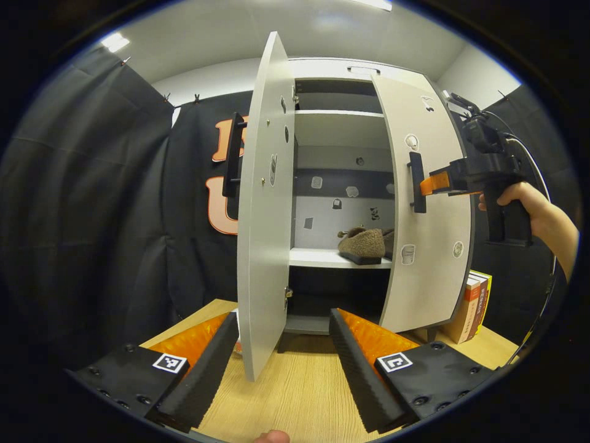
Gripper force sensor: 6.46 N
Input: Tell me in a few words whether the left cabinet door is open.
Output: Yes, it's open.
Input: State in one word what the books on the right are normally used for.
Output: Reading
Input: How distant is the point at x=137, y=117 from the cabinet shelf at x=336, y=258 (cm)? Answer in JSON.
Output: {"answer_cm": 115.1}
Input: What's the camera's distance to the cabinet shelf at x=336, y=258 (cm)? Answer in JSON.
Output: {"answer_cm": 49.1}
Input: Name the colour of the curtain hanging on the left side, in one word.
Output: Black
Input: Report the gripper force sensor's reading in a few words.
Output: 6.46 N
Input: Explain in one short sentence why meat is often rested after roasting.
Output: Resting lets the meat hold on to more of its juices when it is cut.
